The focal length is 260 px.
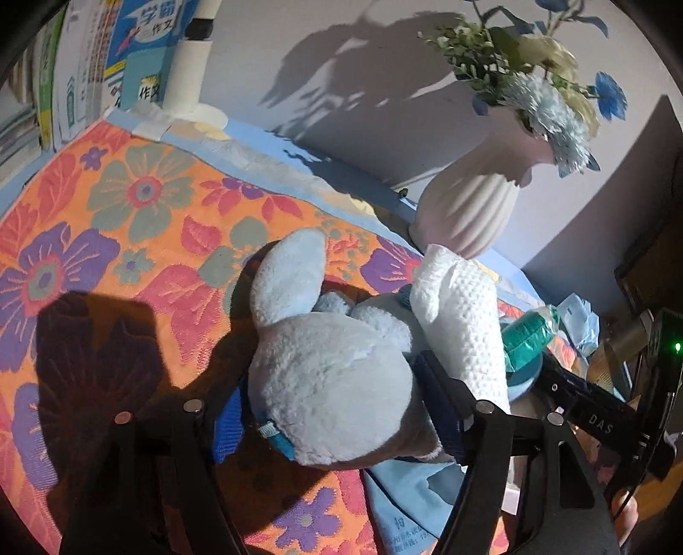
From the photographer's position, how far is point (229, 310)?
0.134 metres

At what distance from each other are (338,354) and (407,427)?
36mm

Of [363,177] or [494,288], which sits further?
[363,177]

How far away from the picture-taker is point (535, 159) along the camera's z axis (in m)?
0.164

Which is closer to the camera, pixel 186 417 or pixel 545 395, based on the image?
pixel 186 417

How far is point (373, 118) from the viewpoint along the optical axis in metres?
0.287

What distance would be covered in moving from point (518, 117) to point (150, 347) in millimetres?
289

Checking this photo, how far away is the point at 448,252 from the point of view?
0.392 ft

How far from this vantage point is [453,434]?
0.228 ft

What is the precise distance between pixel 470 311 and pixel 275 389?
0.288ft

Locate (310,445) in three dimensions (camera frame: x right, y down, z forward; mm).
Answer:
(-8, 49, 69)

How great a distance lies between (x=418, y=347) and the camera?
11.7 cm

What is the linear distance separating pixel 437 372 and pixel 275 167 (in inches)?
9.38

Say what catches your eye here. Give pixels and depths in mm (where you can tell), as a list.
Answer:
- flowered tablecloth (127, 238): 125 mm
- light blue packet (406, 490): 104 mm
- pale blue plush rabbit (324, 376): 78 mm
- green crinkled bag (529, 337): 127 mm
- white lamp post (192, 59)
- white knitted cloth (465, 324): 106 mm

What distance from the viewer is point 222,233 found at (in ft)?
0.531

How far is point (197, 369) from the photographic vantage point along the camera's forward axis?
0.353 ft

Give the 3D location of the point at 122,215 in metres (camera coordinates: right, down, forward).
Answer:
(-0.148, -0.048, 0.130)

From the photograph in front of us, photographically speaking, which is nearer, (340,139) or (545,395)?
(545,395)
